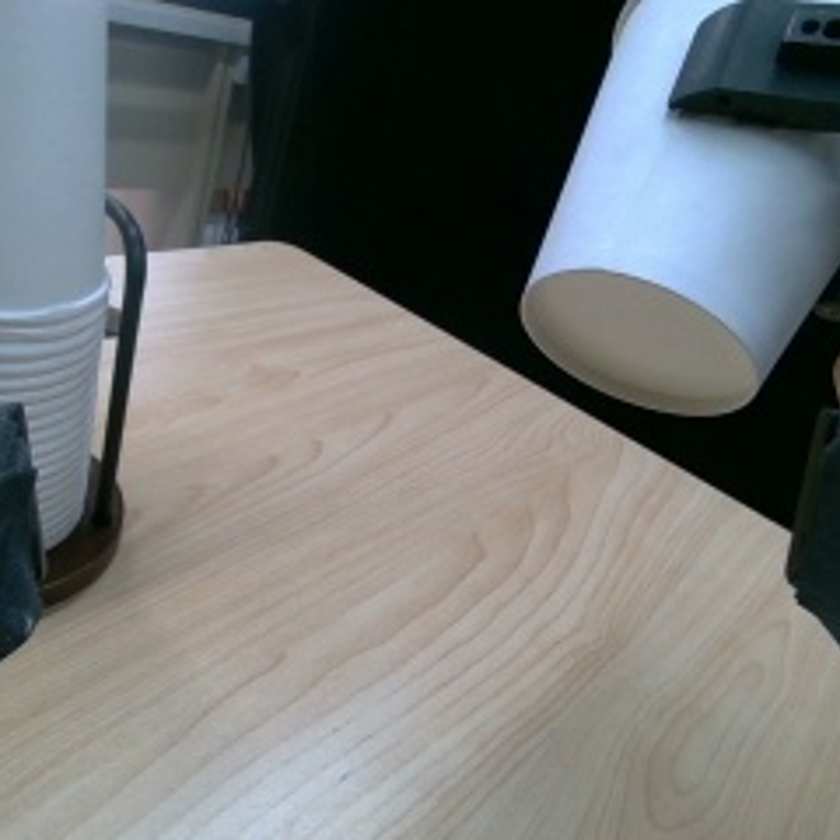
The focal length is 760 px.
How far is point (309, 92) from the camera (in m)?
1.456
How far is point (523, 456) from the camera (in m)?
0.460
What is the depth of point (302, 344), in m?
0.513
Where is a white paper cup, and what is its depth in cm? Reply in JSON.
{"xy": [715, 211], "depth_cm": 14.7}
